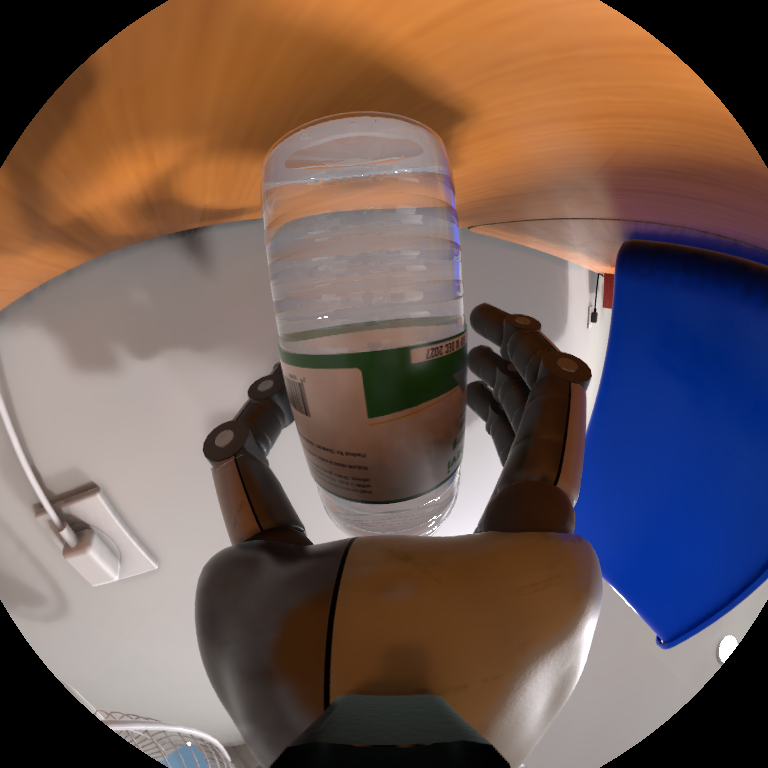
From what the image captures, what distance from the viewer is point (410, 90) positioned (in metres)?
0.033

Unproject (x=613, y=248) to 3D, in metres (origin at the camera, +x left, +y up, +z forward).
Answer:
(-0.269, 0.159, 0.199)

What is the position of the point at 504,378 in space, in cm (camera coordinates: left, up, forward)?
(-5.2, 0.2, 10.7)

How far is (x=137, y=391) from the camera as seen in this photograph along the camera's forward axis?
0.110 meters

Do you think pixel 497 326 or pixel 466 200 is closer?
pixel 497 326

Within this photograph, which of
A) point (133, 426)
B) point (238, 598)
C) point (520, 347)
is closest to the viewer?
point (238, 598)

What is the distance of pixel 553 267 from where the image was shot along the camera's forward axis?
0.431 meters

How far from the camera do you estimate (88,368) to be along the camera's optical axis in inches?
3.36

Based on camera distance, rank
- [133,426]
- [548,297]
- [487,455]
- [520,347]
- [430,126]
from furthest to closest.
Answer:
[548,297] → [487,455] → [133,426] → [520,347] → [430,126]

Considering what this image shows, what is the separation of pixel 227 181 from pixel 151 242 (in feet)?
0.280

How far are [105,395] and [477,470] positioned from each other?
45.4 centimetres

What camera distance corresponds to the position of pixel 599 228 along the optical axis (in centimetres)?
13.5

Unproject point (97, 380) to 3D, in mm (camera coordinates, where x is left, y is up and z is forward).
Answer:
(170, 2, 91)

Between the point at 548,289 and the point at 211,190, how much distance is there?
54.1 centimetres

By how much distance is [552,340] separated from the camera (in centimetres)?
49.3

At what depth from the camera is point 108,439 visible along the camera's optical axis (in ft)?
0.326

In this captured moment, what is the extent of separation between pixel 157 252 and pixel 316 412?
0.142m

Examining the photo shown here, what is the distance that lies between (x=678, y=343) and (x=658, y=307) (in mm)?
30

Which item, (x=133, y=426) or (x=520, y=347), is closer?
(x=520, y=347)

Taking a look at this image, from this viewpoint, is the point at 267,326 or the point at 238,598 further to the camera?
the point at 267,326

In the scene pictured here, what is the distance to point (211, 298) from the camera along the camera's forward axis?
12.9 centimetres

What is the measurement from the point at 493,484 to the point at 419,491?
46.2 cm

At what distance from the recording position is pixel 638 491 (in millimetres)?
142
